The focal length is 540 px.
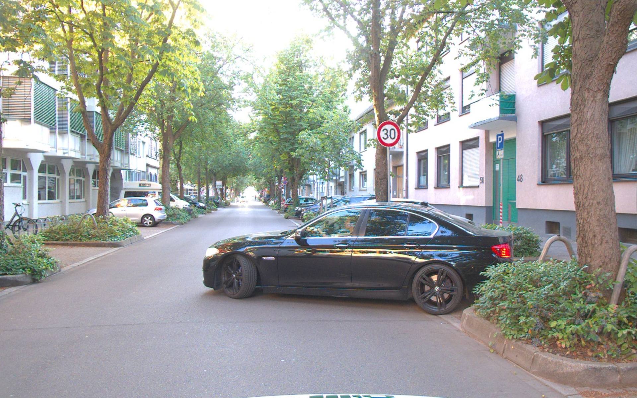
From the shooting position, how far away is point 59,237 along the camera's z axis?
1678 centimetres

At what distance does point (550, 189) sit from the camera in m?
16.6

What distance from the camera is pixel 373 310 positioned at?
740 centimetres

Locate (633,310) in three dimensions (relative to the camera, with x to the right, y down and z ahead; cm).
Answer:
(282, 100, 487)

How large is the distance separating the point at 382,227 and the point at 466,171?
16.3 meters

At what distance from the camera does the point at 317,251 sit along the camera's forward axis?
766 cm

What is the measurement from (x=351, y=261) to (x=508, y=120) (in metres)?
13.0

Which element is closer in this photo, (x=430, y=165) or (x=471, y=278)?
(x=471, y=278)

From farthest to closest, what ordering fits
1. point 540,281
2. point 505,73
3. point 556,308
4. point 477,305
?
point 505,73 → point 477,305 → point 540,281 → point 556,308

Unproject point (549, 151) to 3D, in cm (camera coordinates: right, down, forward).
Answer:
(725, -136, 1720)

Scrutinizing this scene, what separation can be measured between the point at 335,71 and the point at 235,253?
732 centimetres

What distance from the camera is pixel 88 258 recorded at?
545 inches

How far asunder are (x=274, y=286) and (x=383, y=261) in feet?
5.57

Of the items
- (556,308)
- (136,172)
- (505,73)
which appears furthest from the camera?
(136,172)

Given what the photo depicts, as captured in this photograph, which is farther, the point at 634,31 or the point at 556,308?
the point at 556,308

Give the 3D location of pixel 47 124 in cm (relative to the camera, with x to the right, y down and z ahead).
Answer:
(-1280, -313, 2482)

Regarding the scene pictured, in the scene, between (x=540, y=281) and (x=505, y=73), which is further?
(x=505, y=73)

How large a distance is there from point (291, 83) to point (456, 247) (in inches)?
1163

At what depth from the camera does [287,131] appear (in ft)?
120

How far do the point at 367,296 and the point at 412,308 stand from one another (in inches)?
26.6

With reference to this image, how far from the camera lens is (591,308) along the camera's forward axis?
5.16m

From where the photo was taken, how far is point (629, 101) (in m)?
13.2

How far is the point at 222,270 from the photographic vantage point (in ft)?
27.4
